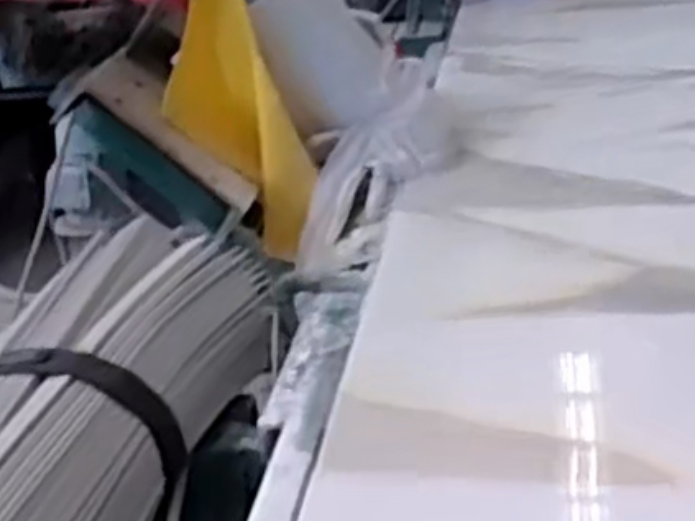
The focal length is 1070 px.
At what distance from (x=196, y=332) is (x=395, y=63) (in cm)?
55.7

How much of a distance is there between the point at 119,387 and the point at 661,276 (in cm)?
61.8

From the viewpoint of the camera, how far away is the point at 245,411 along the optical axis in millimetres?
1252

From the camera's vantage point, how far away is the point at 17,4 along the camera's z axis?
95.59 inches

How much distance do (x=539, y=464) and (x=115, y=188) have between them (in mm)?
1329

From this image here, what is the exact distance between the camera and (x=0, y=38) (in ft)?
8.073

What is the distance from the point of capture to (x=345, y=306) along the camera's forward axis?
4.293 ft

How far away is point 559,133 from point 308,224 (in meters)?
0.471

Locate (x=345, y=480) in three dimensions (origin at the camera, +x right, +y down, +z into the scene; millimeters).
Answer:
(-2, 183, 900)

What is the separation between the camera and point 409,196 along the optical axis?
147.6 cm

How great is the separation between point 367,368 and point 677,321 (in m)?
0.292

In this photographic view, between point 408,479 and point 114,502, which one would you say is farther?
point 114,502

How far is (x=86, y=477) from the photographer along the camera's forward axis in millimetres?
1015

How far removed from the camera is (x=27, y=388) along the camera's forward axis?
1089mm

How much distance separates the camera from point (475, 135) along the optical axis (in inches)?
67.34

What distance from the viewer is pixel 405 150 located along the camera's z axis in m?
1.487

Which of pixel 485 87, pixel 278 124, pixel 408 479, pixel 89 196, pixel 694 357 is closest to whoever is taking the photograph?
pixel 408 479

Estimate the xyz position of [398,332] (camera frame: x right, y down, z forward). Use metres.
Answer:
(0.051, 0.073, 1.089)

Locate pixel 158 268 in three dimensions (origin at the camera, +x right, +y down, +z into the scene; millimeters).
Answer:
(-224, 10, 1259)

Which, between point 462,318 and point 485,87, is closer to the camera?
point 462,318

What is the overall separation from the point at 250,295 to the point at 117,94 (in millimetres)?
339

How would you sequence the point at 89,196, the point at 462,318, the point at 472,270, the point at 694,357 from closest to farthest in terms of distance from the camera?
the point at 694,357 < the point at 462,318 < the point at 472,270 < the point at 89,196

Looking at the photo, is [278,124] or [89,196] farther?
[89,196]
